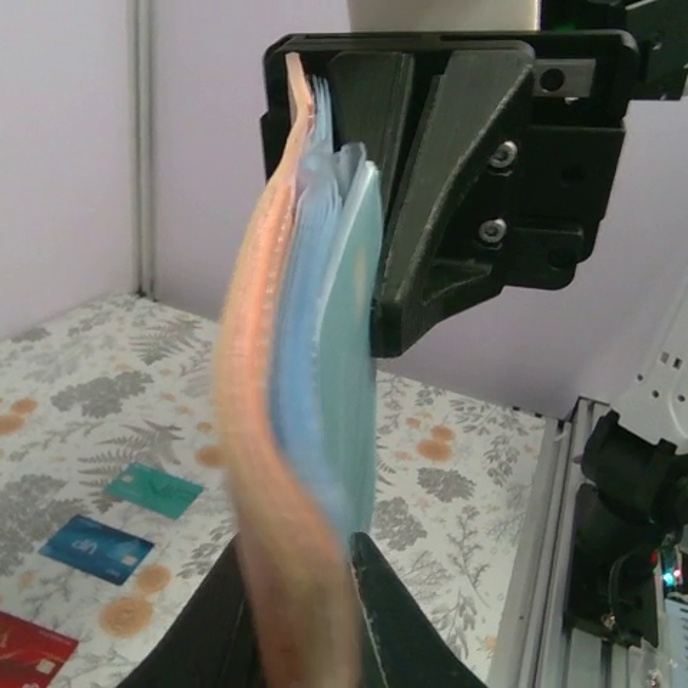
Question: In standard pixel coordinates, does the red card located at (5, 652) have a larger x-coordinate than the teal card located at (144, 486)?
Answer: no

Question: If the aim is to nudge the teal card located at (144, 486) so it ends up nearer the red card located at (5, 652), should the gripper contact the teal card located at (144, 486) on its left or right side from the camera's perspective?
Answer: right

